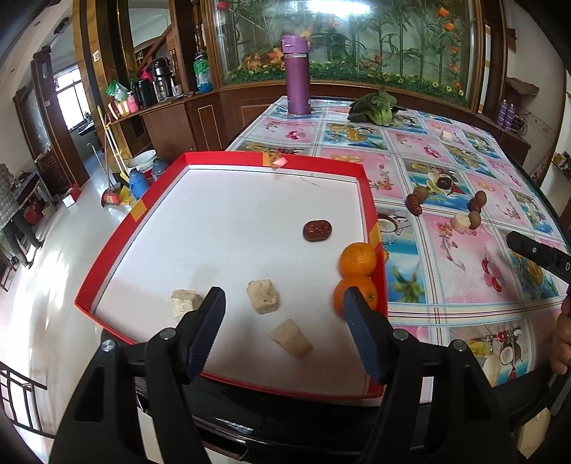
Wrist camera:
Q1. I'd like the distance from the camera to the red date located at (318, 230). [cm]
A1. 20.1cm or so.

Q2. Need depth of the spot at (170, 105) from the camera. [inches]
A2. About 44.7in.

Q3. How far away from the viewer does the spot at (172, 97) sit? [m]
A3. I'd estimate 1.259m.

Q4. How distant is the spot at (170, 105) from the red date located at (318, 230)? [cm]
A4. About 149.6cm, straight-line.

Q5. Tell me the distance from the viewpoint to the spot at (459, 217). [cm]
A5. Maybe 21.0cm.

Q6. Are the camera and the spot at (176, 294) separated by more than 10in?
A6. Nope

